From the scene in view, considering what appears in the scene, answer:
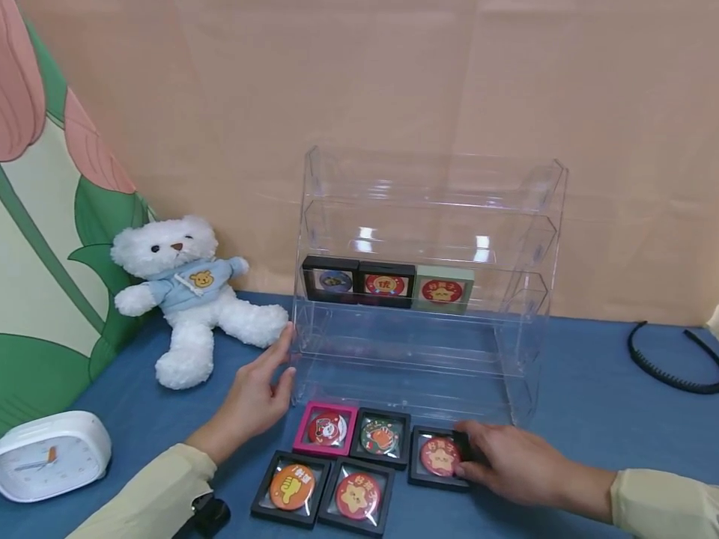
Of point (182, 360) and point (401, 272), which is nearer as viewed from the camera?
point (401, 272)

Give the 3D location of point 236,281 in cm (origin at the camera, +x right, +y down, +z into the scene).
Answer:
(-25.1, 2.7, 73.8)

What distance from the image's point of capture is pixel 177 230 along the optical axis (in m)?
0.591

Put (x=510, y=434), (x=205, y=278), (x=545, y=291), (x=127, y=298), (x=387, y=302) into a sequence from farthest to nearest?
(x=205, y=278) → (x=127, y=298) → (x=387, y=302) → (x=545, y=291) → (x=510, y=434)

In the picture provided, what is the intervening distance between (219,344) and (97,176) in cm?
33.5

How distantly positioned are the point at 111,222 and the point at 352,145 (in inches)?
16.06

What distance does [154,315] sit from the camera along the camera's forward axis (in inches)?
26.25

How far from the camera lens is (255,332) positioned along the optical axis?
582 millimetres

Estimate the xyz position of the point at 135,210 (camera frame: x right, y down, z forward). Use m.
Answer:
(-0.379, -0.112, 0.618)

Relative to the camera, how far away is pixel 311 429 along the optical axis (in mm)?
466

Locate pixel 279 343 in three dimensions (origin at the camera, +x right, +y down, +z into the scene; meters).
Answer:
(-0.097, 0.101, 0.438)

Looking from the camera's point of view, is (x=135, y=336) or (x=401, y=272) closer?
(x=401, y=272)

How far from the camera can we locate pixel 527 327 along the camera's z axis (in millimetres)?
466

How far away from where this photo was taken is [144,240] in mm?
560

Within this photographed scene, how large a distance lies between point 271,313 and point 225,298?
97mm

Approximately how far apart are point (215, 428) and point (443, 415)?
0.936ft

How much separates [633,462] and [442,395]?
0.240m

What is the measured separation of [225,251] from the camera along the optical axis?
0.695 meters

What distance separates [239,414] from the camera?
38.6 centimetres

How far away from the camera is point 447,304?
468 millimetres

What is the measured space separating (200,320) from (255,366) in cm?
22.4

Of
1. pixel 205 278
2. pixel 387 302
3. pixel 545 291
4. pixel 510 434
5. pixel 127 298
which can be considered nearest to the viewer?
pixel 510 434

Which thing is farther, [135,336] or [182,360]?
[135,336]
